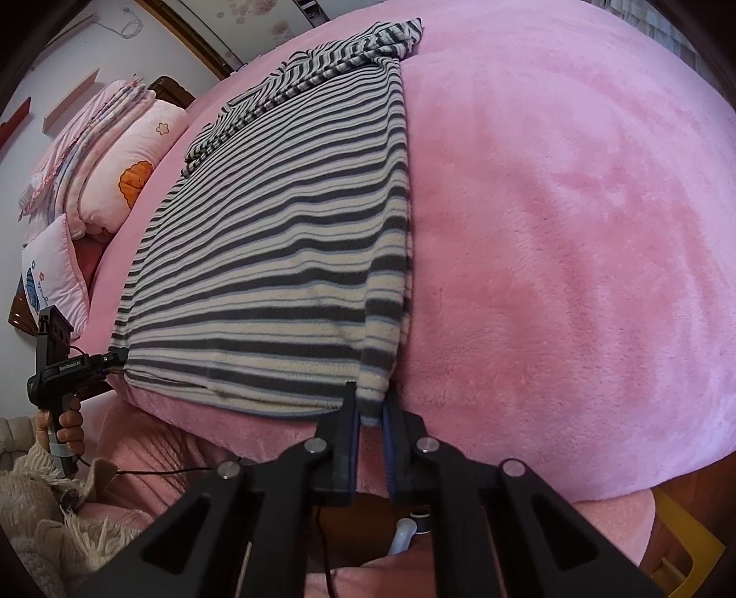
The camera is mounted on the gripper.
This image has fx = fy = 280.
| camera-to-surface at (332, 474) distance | 70 mm. |
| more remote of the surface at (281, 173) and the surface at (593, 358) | The surface at (281, 173). |
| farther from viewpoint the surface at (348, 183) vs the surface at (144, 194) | The surface at (144, 194). |
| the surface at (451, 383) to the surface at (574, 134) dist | 141 mm. |
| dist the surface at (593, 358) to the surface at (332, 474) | 94 mm. |
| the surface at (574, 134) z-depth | 94 mm. |
